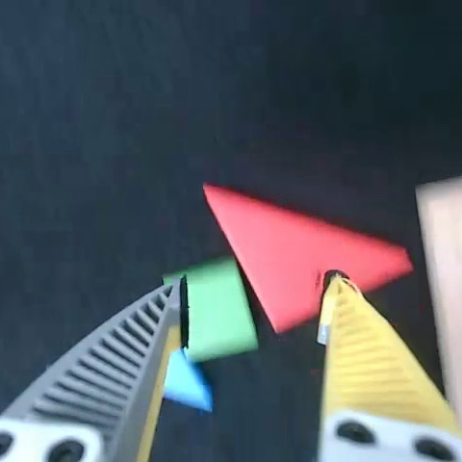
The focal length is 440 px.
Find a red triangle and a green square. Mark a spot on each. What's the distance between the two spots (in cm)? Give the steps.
Red triangle: at (295, 256), depth ≈ 19.4 cm
Green square: at (218, 307), depth ≈ 19.7 cm
Gap in the image plane ≈ 4.2 cm
Depth gap = 19.7 - 19.4 = 0.3 cm
Distance = sqrt(gap in the image plane^2 + depth gap^2) = sqrt(4.2^2 + 0.3^2) = 4.2 cm
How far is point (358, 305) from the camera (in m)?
0.116
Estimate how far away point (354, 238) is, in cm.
19.3
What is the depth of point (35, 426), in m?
0.073
